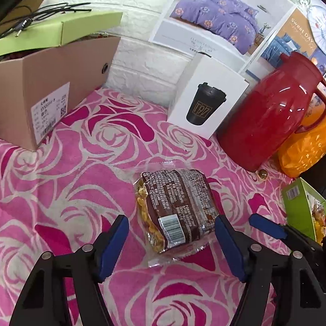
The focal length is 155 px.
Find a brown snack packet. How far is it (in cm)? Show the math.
Pixel: (175, 211)
Endpoints: (162, 170), (190, 243)
Span in pixels = √((190 - 162)² + (243 - 170)²) = 78 px
Real span ≈ 8.0 cm
Depth = focal length · real span / span in pixels = 155 · 8.0 / 78 = 15.9 cm
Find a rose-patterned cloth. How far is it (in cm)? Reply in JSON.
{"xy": [71, 188], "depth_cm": 13.7}
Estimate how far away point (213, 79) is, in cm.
21.2
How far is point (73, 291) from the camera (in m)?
0.088
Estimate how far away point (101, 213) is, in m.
0.138
